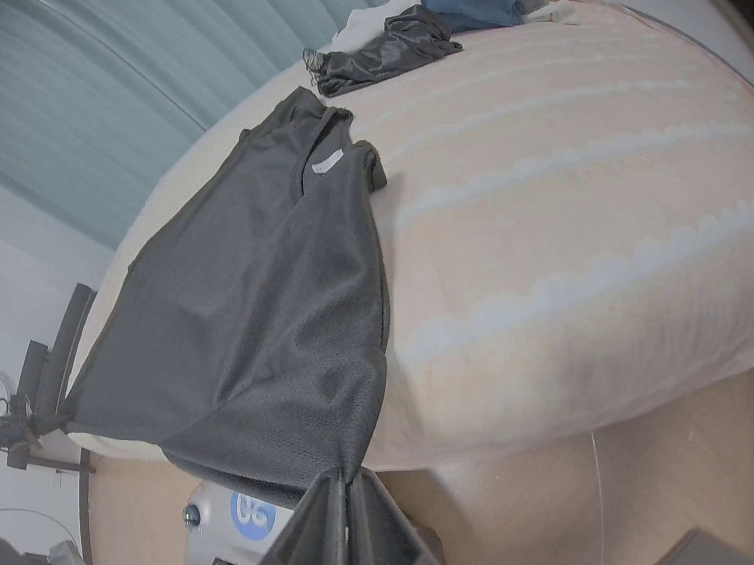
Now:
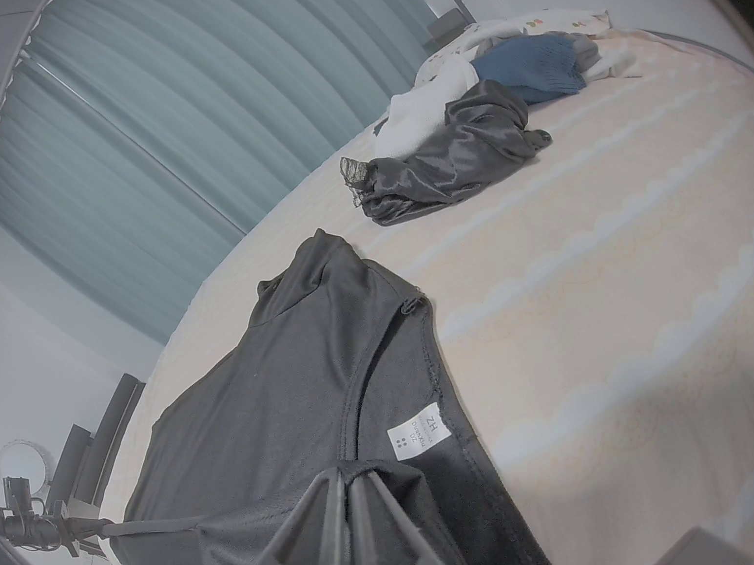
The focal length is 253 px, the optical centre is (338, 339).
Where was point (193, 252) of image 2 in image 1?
[151, 151]
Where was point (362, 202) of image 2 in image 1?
[317, 82]
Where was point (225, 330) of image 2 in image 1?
[192, 192]
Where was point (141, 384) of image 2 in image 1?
[94, 292]
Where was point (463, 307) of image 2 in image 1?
[363, 124]
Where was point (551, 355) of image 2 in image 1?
[400, 131]
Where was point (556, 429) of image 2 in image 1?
[394, 153]
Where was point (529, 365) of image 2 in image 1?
[387, 136]
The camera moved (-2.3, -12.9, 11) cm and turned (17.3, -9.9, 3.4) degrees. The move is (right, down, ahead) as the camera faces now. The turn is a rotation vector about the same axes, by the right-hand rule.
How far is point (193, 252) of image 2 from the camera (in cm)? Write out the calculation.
Match in image 1: (151, 151)
Lens distortion: too large to triangulate
Depth by eye ~ 165.6 cm
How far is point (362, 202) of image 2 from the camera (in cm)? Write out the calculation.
Match in image 1: (317, 82)
Lens distortion: too large to triangulate
Depth by eye ~ 29.0 cm
